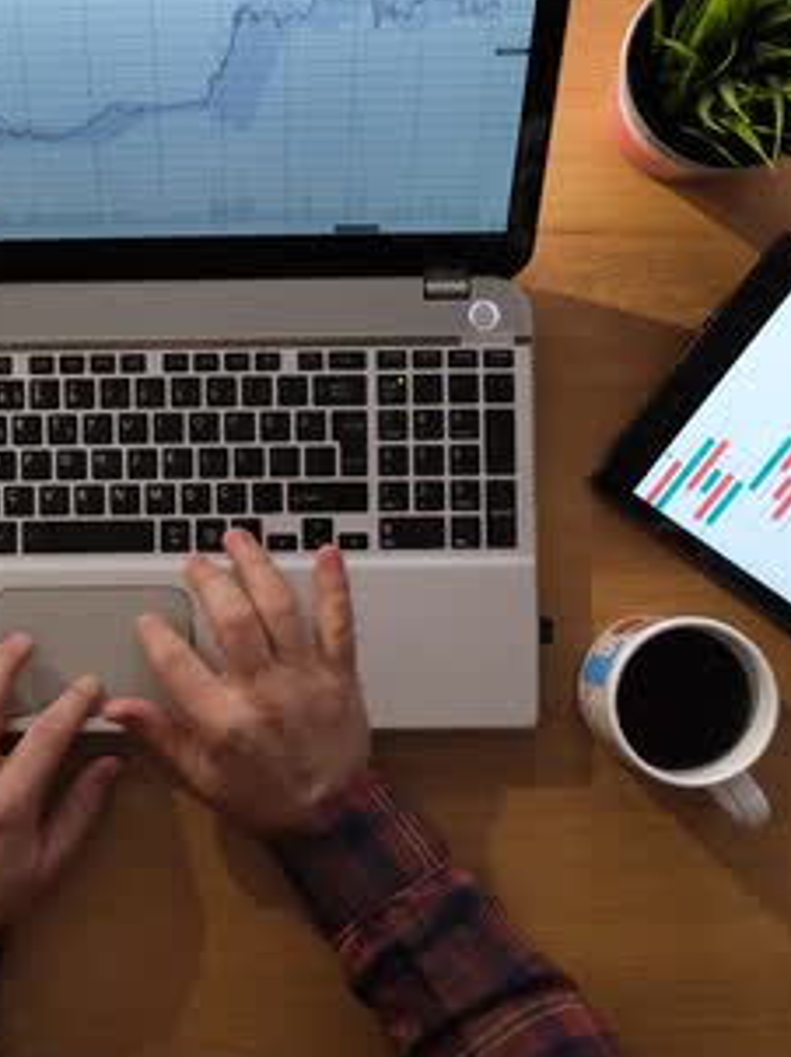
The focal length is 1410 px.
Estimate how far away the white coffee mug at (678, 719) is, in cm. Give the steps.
Endpoints: (732, 626), (732, 820)
Real size ≈ 10.7 cm
Apparent size = 820 - 626 = 194 px
Distance from the camera = focal length · real size / apparent size = 1410 · 10.7 / 194 = 77.8 cm
